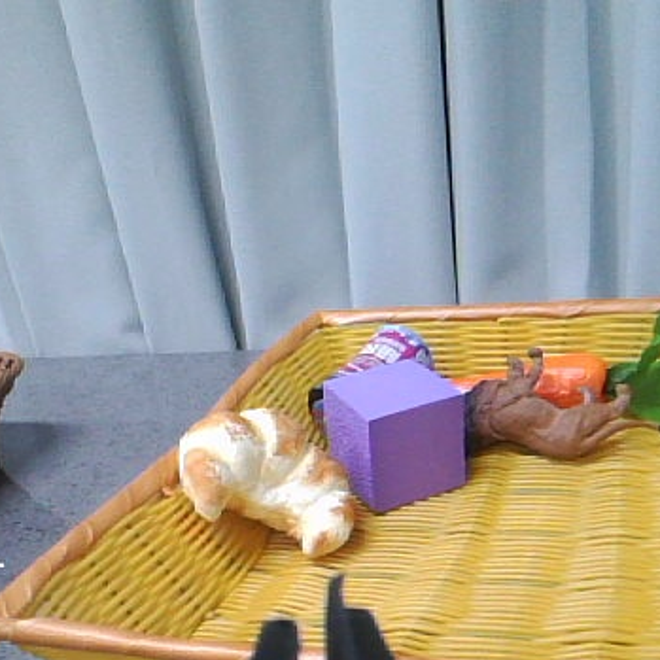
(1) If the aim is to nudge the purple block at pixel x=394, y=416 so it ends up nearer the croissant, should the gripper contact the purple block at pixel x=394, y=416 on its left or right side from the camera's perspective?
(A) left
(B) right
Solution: B
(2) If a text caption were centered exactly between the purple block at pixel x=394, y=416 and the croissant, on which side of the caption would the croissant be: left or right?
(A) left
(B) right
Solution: A
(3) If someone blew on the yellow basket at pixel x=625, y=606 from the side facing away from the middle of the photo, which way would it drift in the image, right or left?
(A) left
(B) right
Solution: A
